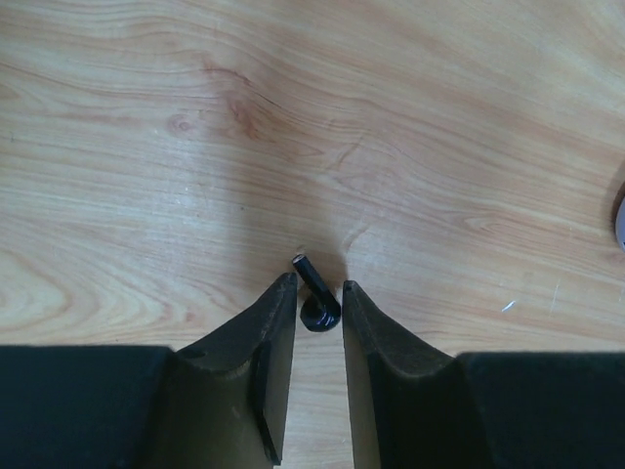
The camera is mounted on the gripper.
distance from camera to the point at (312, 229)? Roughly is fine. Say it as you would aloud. fourteen centimetres
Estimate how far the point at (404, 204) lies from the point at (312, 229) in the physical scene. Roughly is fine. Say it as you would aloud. four centimetres
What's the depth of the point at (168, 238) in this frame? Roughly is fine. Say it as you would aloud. fourteen centimetres
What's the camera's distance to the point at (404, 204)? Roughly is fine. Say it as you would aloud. fifteen centimetres
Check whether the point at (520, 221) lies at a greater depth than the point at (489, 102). yes
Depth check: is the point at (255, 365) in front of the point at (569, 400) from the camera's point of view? no
